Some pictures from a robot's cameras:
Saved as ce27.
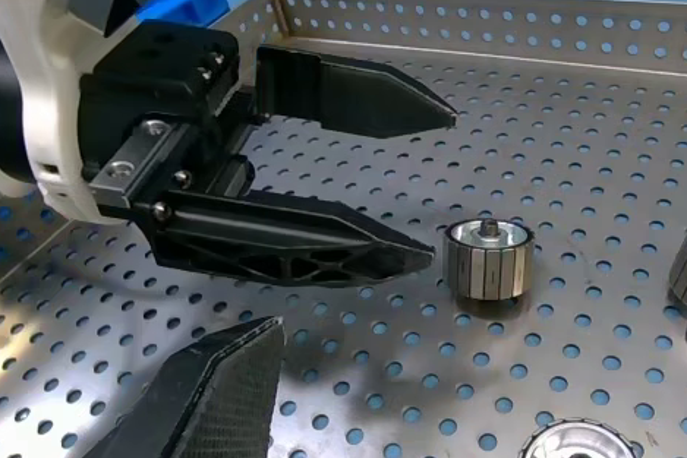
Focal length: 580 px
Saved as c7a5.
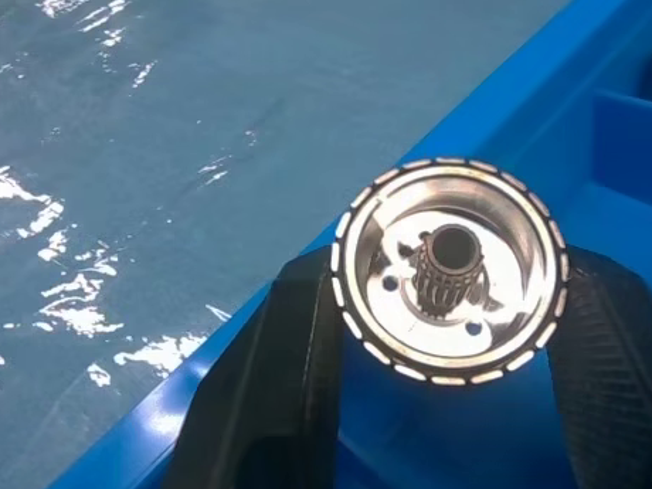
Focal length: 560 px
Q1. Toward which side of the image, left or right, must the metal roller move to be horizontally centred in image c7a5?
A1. left

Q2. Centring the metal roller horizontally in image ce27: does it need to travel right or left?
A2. left

